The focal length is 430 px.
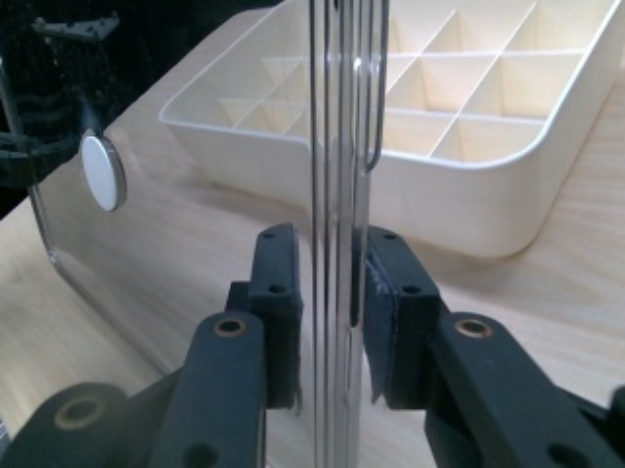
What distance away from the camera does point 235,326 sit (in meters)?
0.071

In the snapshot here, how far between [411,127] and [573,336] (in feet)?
0.487

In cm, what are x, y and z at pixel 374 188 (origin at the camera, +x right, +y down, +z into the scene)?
(3.3, -2.5, 23.6)

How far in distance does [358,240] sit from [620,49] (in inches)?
10.89

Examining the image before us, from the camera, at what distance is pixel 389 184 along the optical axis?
0.223 meters

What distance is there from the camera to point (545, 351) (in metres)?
0.197

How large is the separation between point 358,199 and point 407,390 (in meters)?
0.037

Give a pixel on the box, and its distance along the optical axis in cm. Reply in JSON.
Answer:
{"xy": [461, 147], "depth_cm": 26.0}

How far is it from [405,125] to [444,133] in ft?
0.132

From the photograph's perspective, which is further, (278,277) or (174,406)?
(278,277)

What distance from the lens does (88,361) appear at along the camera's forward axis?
29.8 centimetres

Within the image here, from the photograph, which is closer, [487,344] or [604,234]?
[487,344]

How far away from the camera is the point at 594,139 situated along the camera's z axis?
26.7cm

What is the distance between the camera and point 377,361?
0.274 ft

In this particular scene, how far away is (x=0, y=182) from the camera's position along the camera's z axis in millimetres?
280

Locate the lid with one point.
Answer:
[71, 96]

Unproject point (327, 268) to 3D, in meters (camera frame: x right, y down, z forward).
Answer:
(0.003, 0.007, 0.085)

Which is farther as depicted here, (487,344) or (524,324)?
(524,324)

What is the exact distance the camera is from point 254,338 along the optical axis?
6.6 centimetres
